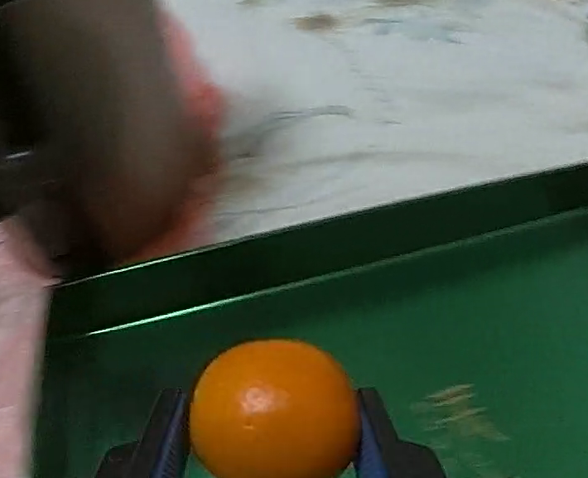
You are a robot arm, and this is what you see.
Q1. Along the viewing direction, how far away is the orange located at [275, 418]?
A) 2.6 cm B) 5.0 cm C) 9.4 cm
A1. C) 9.4 cm

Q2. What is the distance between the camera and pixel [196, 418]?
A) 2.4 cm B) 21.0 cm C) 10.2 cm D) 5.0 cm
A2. C) 10.2 cm

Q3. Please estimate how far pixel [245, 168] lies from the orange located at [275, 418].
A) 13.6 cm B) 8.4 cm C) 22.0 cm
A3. C) 22.0 cm

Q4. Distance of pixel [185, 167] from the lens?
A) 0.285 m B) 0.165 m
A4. A) 0.285 m

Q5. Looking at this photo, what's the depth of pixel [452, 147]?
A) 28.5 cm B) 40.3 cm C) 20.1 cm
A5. A) 28.5 cm

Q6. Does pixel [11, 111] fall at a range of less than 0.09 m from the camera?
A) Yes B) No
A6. B) No

